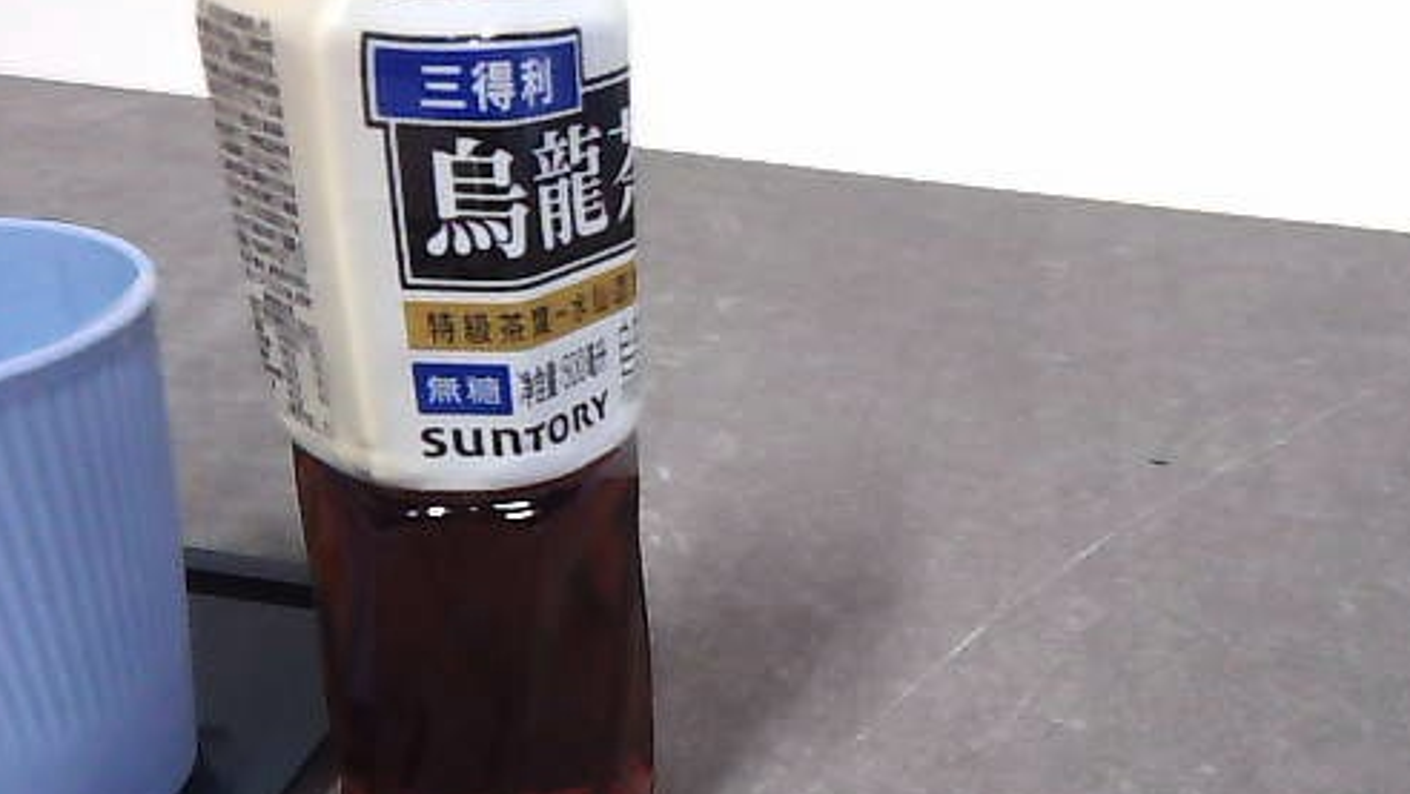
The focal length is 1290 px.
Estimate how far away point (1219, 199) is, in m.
0.661
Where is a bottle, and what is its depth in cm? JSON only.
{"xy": [414, 53], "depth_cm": 17.0}
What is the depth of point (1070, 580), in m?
0.376
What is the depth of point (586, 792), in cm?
25.1
